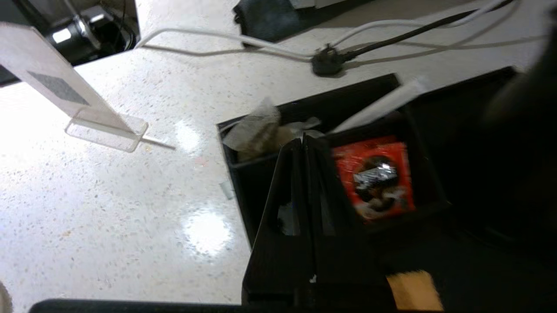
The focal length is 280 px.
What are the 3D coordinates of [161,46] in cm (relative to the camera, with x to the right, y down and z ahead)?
(-16.6, -16.5, 39.5)

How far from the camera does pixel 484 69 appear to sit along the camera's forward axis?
1.142 ft

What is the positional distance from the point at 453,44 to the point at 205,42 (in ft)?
1.124

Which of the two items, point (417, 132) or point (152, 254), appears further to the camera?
point (152, 254)

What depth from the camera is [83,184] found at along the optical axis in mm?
315

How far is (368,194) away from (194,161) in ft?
0.628

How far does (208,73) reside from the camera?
1.203 ft

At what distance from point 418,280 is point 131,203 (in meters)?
0.294

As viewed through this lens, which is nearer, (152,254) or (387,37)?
(152,254)

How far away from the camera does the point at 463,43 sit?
366 mm

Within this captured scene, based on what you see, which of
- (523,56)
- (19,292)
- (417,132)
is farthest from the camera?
(523,56)

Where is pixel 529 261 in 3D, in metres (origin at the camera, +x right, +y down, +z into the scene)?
(0.219, 0.086, 0.236)

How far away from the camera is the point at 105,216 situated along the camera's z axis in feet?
0.977

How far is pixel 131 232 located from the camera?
0.946 ft

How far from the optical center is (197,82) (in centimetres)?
36.1

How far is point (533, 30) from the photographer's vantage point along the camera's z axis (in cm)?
36.7

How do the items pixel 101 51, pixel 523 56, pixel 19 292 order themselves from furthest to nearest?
1. pixel 101 51
2. pixel 523 56
3. pixel 19 292

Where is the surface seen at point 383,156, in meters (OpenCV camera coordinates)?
(0.095, -0.004, 0.247)

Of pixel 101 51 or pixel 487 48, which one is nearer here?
pixel 487 48

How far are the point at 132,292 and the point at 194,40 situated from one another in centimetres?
32.7

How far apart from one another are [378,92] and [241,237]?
0.622 ft

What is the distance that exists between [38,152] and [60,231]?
0.114 meters

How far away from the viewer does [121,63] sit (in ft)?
1.278
